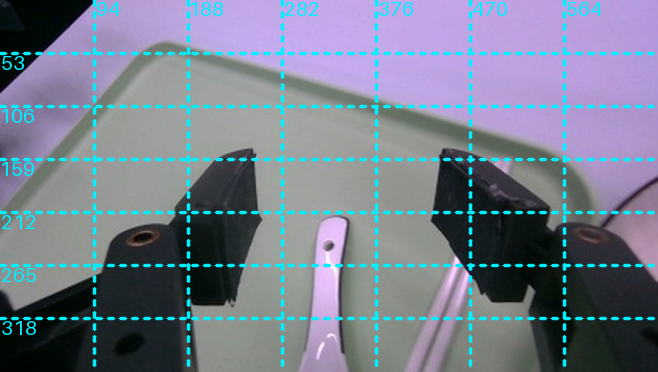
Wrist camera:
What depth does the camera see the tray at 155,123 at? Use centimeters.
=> 28.6 cm
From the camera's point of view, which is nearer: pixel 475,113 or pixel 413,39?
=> pixel 475,113
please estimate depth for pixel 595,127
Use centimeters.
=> 16.7 cm
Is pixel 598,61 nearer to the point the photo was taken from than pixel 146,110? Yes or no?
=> yes
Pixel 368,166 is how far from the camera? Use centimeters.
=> 19.8 cm
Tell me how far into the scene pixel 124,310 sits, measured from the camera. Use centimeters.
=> 5.3 cm
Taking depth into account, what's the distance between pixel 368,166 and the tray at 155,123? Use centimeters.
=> 19.6 cm
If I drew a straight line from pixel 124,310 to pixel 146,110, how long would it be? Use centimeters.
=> 29.0 cm
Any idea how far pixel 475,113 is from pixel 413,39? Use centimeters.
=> 7.8 cm
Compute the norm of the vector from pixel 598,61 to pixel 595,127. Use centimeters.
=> 4.5 cm
